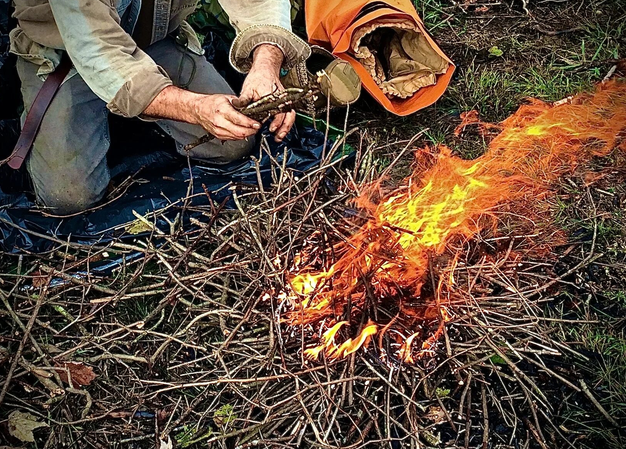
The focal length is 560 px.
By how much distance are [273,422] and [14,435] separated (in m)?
1.01

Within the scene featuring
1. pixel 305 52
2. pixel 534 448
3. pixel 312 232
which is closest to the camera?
pixel 534 448

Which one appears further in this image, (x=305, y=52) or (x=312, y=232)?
(x=305, y=52)

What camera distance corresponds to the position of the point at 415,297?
7.88 feet

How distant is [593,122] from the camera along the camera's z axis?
3431 millimetres

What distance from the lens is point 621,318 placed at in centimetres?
253

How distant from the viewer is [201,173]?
3.30 meters

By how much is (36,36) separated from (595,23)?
12.6 ft

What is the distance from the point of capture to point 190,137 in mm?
3336

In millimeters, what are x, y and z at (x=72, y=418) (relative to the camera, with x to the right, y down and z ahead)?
(-950, 766, 2218)

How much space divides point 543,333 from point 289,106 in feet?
4.70

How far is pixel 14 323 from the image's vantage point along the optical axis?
8.17ft

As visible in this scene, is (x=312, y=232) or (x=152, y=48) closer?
(x=312, y=232)

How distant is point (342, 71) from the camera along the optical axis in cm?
337

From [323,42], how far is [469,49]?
1204 millimetres

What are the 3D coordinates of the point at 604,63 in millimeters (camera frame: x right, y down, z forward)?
(2024, -1114, 3835)

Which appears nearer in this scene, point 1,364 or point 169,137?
point 1,364

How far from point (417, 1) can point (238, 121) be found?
2696 mm

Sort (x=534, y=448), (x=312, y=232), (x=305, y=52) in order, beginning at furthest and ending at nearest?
1. (x=305, y=52)
2. (x=312, y=232)
3. (x=534, y=448)

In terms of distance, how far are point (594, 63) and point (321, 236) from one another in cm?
266

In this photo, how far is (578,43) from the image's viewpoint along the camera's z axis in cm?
407

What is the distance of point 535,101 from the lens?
12.0ft

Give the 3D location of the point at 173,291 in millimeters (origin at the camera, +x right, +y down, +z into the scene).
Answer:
(-618, 298, 2487)
